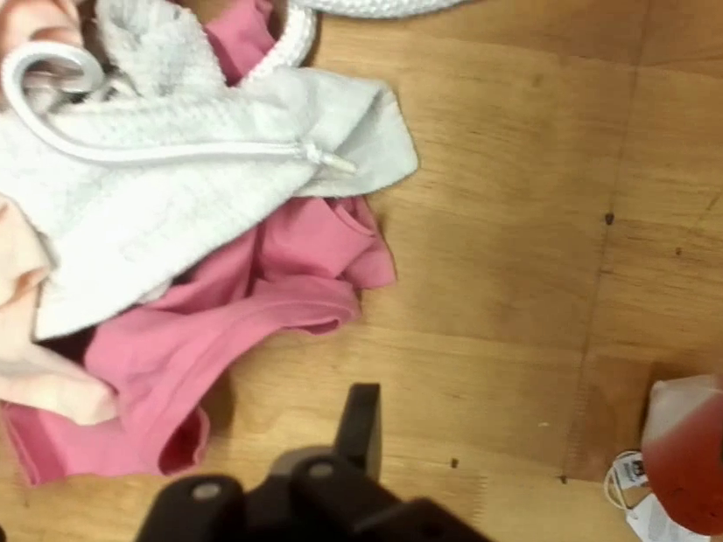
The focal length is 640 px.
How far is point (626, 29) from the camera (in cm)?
32.4
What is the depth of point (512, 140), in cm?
33.5
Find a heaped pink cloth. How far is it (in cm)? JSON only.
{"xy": [151, 372], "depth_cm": 27.9}
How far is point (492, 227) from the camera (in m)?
0.345
